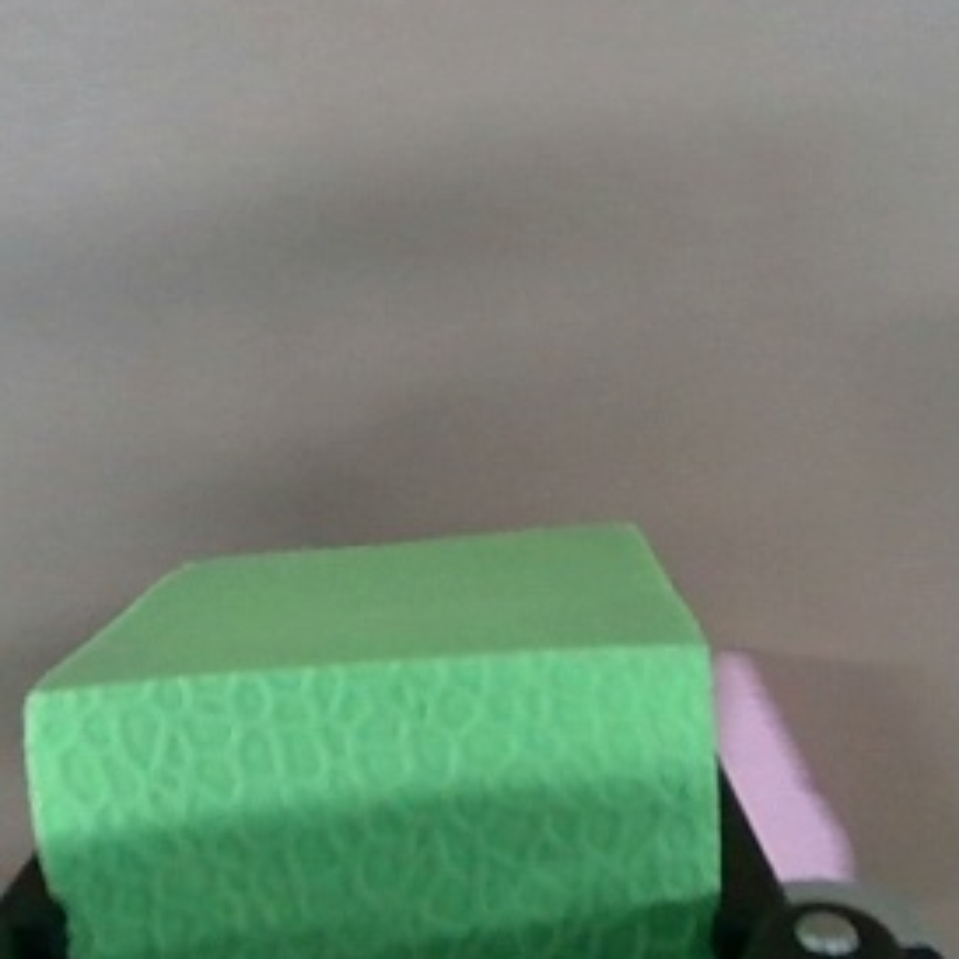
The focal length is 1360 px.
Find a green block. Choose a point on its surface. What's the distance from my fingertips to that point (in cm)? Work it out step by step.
Where the fingertips would meet: at (416, 792), depth ≈ 16.4 cm
Green block: at (376, 803), depth ≈ 11.1 cm
Forward = object depth - fingertip depth = 11.1 - 16.4 = -5.3 cm
Right of the fingertips ≈ 0.0 cm
Down from the fingertips ≈ -1.9 cm
Straight-line distance = √(forward² + right² + down²) = √((-5.3)² + 0.0² + (-1.9)²) = 5.6 cm
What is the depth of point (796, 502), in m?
0.316
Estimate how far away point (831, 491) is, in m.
0.314
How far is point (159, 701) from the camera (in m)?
0.110
